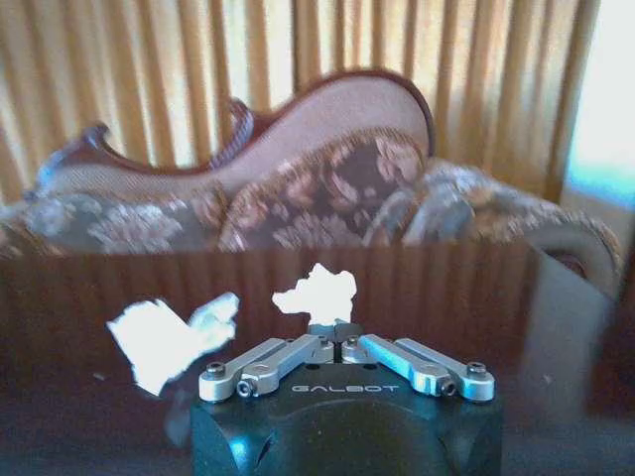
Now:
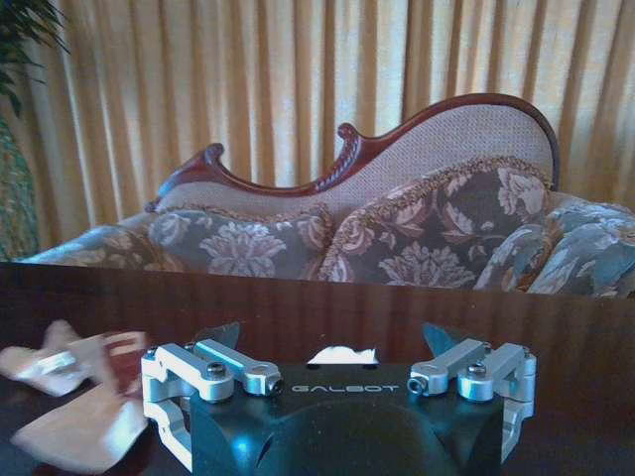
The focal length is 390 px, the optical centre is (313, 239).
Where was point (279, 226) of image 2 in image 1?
[172, 206]
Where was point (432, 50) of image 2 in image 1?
[319, 24]
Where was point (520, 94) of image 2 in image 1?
[401, 68]
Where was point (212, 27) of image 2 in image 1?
out of view
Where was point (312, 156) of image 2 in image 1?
[209, 133]
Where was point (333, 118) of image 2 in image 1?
[228, 93]
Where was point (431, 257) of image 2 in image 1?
[320, 225]
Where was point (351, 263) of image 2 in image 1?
[247, 236]
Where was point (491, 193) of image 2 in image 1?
[371, 162]
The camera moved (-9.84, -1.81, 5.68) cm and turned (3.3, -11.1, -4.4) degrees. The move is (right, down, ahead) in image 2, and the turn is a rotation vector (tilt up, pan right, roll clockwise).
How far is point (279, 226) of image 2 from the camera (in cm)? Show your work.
Same point in image 1: (172, 206)
Lens distortion: small
With the camera's turn undone = (172, 206) rotated by (-3.3, 11.1, 4.4) degrees = (255, 222)
Shift in x = 255 - 279 = -24 px
Pixels from centre = 255 - 313 = -58 px
Depth = (focal length × move right - pixels from centre × move ahead) / shift = (390 × (-9.84) - (-58) × 5.68) / (-24) = (-3837.6 - (-329.44)) / (-24) = -3508.16 / (-24) = 146.2 cm
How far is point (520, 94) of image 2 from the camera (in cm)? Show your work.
Same point in image 1: (401, 68)
Lens distortion: small
With the camera's turn undone = (401, 68) rotated by (-3.3, 11.1, 4.4) degrees = (495, 94)
Shift in x = 495 - 520 = -25 px
Pixels from centre = 495 - 313 = 182 px
Depth = (focal length × move right - pixels from centre × move ahead) / shift = (390 × (-9.84) - 182 × 5.68) / (-25) = (-3837.6 - 1033.76) / (-25) = -4871.36 / (-25) = 194.9 cm
